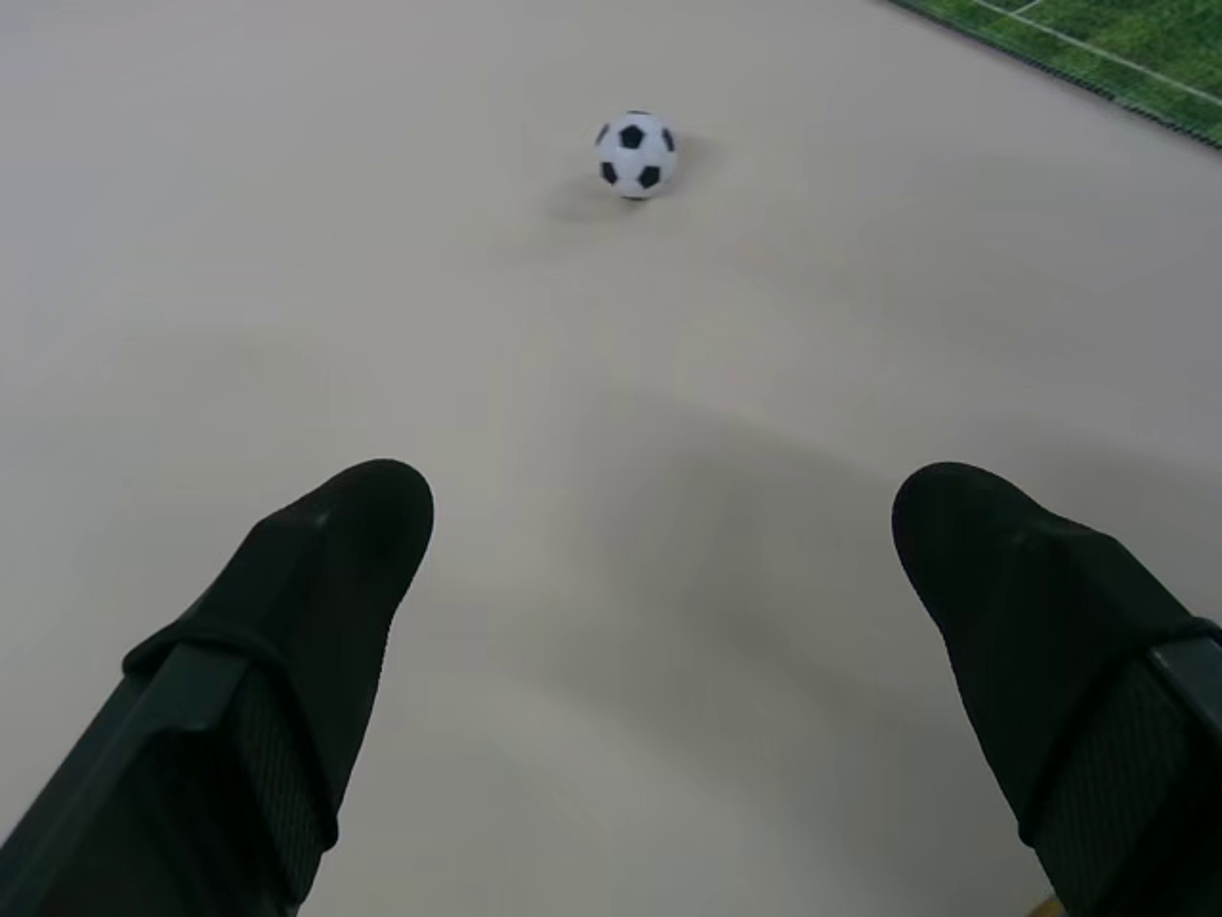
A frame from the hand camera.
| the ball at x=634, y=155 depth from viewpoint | 20.8cm |
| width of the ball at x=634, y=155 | 2.4cm |
